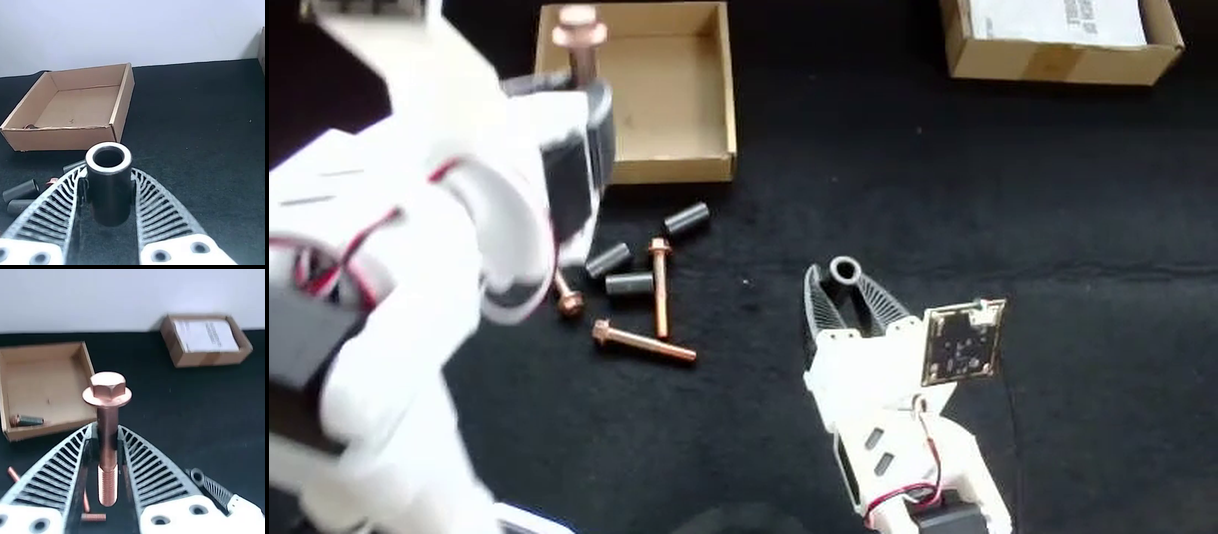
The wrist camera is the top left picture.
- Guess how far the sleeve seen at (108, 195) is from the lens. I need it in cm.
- Roughly 10.9 cm from the viewpoint.
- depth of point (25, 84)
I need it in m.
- Estimated at 0.488 m.
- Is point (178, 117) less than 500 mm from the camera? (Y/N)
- Y.
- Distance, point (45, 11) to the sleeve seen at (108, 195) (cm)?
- 42.3 cm or so.
